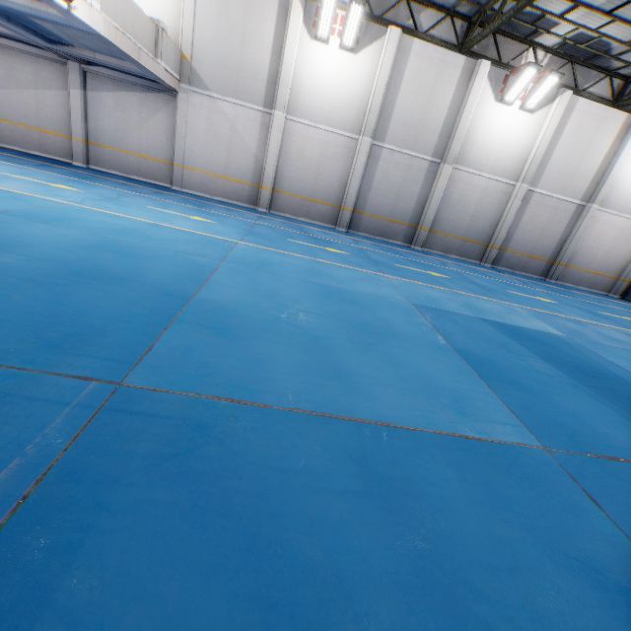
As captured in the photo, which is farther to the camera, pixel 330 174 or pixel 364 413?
pixel 330 174

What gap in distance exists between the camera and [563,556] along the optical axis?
210 centimetres

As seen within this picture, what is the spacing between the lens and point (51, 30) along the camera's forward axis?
923cm

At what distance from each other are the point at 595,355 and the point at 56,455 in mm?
8744

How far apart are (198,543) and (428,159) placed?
16.5m

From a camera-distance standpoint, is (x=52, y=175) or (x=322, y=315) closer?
(x=322, y=315)

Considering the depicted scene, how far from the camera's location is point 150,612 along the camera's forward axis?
1367mm

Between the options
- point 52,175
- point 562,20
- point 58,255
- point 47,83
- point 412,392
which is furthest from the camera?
point 47,83

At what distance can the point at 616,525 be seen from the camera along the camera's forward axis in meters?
2.47

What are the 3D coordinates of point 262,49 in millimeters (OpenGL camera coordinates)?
(-2107, 10613, -12602)

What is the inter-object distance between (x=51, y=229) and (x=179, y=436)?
215 inches

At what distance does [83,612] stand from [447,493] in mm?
2206

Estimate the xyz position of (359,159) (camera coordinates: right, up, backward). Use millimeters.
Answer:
(1974, 7031, -14195)

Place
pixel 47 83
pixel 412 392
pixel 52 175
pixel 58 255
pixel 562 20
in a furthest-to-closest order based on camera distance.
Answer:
1. pixel 47 83
2. pixel 562 20
3. pixel 52 175
4. pixel 58 255
5. pixel 412 392

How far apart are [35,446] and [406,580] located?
2.31 m

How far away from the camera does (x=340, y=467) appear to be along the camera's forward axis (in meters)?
2.32

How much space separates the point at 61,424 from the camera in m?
2.09

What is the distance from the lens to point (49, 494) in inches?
66.7

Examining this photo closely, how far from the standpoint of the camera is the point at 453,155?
14.4m

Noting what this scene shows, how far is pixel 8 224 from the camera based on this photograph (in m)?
5.23

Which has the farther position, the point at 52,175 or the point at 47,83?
the point at 47,83

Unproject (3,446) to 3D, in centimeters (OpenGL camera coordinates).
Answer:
(-185, -77, -187)

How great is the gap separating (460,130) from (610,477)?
49.7 ft
